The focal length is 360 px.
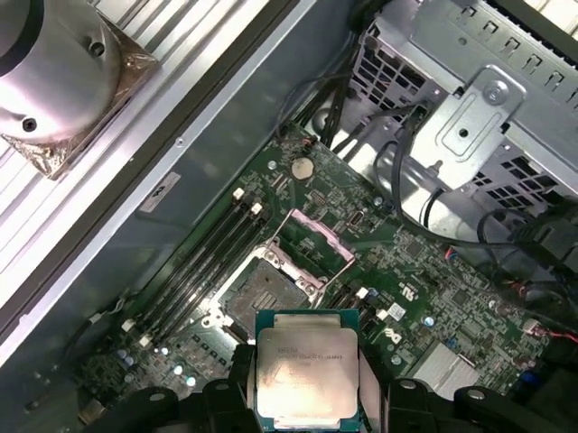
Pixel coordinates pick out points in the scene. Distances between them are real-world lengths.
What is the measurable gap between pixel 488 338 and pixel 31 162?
45.5 cm

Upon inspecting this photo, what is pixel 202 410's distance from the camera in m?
0.103

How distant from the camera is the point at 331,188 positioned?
0.324m

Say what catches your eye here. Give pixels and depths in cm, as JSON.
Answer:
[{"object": "metal drive cage", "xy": [470, 116], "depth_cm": 24.3}, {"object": "cpu cover", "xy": [324, 234], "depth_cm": 31.4}]

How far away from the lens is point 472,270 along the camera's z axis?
0.316m

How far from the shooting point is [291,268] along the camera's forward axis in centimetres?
31.2

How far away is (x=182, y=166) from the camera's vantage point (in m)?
0.215

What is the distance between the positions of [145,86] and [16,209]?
178 millimetres

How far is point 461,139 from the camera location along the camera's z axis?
0.242 metres

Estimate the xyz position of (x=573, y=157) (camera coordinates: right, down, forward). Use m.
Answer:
(0.195, -0.043, 0.241)

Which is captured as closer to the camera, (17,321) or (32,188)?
(17,321)

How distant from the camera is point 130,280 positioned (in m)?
0.295

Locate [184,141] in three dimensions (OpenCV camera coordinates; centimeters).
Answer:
(-5.1, -3.9, 17.8)

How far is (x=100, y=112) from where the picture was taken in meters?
0.344

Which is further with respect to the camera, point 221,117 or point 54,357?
point 54,357

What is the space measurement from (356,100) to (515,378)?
0.288 m

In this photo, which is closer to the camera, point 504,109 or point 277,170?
point 504,109

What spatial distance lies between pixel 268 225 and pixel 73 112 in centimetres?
20.8
